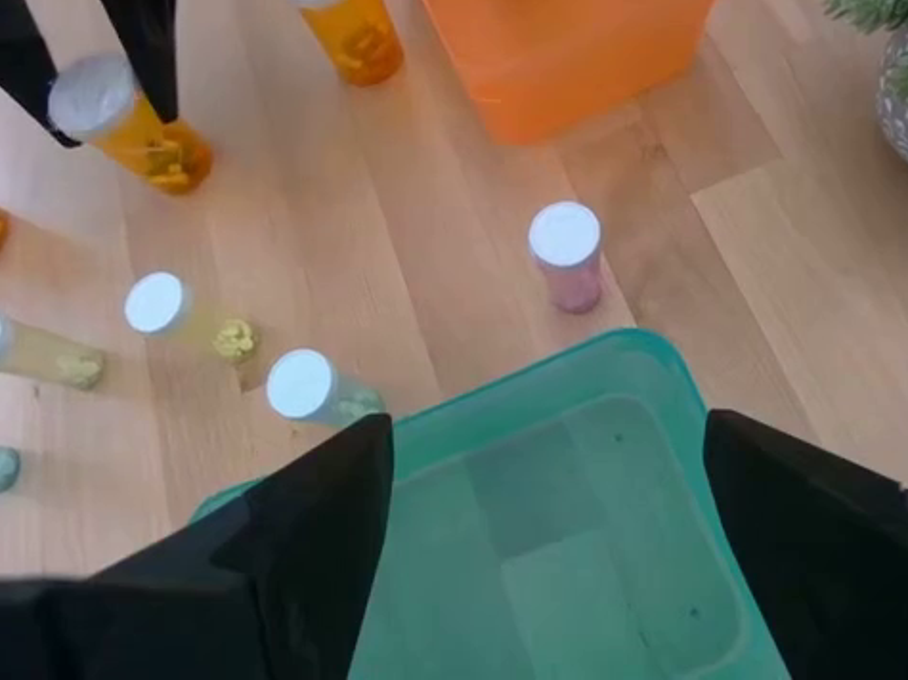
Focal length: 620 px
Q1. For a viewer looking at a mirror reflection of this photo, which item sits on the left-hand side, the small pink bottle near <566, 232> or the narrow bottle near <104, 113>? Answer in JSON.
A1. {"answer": "the small pink bottle"}

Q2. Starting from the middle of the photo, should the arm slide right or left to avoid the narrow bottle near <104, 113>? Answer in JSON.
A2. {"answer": "right"}

